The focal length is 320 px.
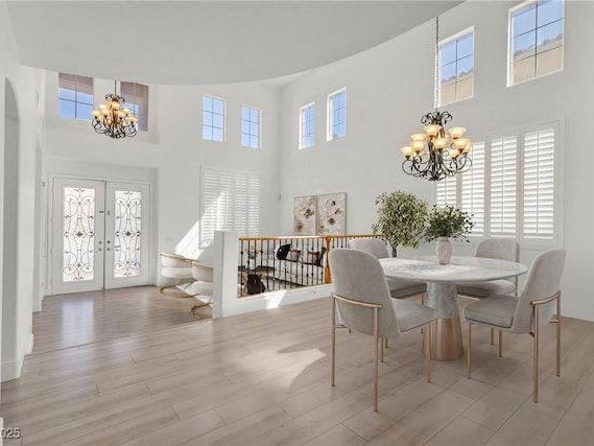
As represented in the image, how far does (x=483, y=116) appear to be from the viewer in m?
5.07

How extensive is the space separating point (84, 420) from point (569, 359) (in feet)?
12.7

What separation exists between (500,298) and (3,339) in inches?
159

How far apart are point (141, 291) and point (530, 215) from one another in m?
6.85

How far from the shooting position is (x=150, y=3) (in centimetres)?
182

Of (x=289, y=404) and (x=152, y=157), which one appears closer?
(x=289, y=404)

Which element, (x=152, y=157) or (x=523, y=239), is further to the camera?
(x=152, y=157)

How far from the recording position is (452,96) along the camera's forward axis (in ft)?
18.2

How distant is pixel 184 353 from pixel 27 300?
5.25ft

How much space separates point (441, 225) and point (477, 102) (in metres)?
3.25

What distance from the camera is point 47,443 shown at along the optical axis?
70.7 inches

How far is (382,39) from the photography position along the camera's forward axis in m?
2.17

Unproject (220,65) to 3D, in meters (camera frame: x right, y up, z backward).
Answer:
(-0.61, 1.27, -2.60)

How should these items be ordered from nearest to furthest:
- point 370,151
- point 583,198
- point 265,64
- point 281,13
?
point 281,13 → point 265,64 → point 583,198 → point 370,151

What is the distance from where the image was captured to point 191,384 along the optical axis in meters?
2.45

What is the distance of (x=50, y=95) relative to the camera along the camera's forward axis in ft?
20.0

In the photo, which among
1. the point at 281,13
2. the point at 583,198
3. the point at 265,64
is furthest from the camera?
the point at 583,198

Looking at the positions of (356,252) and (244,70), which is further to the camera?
(244,70)

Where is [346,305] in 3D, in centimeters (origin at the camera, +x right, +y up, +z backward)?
(37, -62, -243)

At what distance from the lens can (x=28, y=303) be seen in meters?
3.17

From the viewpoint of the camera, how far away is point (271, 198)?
29.6ft

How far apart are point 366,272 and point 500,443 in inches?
46.4

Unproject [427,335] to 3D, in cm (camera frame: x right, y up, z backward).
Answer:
(104, -90, -259)
